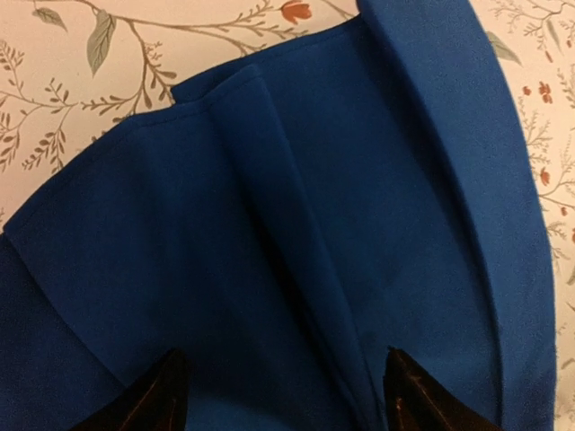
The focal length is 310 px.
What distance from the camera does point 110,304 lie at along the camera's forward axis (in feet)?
0.327

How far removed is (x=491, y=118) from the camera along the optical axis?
106 mm

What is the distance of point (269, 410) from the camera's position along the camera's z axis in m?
0.104

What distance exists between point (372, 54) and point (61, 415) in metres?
0.214

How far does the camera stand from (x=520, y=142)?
0.360 ft

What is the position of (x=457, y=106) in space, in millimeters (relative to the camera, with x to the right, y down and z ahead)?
(68, -41, 102)

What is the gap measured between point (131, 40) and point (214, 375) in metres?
0.153

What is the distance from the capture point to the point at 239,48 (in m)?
0.125

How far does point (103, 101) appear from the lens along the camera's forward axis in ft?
0.388

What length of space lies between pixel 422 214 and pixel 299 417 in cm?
9.6

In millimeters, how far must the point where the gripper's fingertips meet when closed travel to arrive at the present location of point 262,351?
15

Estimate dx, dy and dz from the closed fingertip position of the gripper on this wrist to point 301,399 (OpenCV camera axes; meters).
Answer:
(0.006, 0.023, 0.012)

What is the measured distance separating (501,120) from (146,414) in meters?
0.165

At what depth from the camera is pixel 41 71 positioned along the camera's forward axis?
114 millimetres

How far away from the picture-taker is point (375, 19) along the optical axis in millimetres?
96

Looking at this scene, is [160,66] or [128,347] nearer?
[128,347]

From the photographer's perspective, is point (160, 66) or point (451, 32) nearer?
point (451, 32)

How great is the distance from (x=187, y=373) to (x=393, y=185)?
103 mm

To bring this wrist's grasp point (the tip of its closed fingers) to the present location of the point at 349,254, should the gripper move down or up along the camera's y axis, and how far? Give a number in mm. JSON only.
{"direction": "up", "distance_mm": 36}

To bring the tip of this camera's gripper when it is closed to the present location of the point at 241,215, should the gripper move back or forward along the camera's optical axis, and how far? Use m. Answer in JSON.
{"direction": "forward", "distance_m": 0.019}

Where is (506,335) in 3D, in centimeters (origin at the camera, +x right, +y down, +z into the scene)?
(10.3, 5.7, 10.9)

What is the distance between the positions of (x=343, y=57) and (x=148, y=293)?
124 millimetres

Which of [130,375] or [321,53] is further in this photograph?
[321,53]

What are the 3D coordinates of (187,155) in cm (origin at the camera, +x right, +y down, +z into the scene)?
(-3.7, -2.1, 11.1)

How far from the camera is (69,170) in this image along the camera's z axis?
0.339 feet
